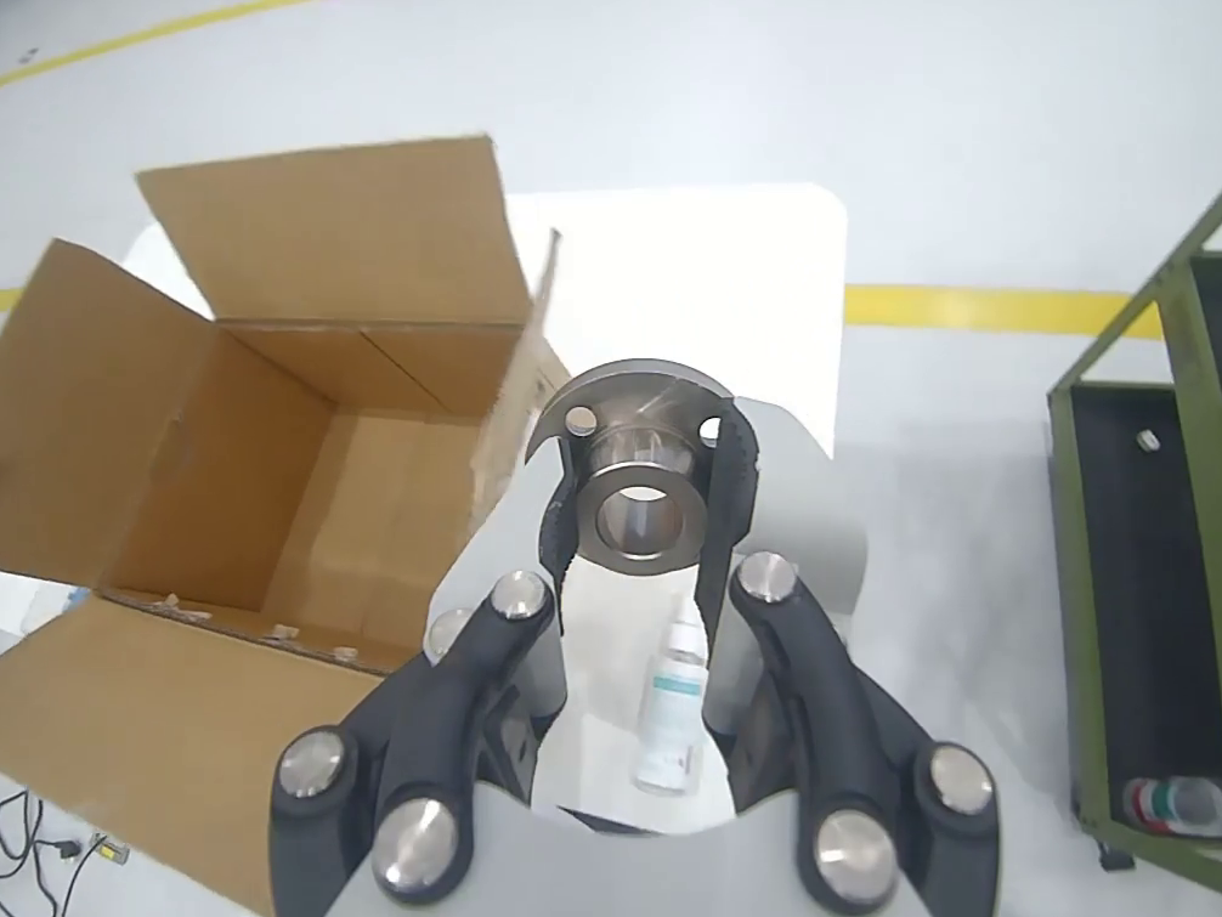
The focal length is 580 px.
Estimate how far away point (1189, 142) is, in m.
1.25
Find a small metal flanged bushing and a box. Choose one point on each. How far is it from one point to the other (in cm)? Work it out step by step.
Small metal flanged bushing: at (662, 475), depth ≈ 12.2 cm
Box: at (262, 488), depth ≈ 54.1 cm
Offset across the image ≈ 36.3 cm
Depth offset = 54.1 − 12.2 = 41.9 cm
Total distance = √(offset across the image² + depth offset²) = √(36.3² + 41.9²) = 55.4 cm
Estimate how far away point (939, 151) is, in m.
1.35
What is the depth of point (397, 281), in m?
0.40
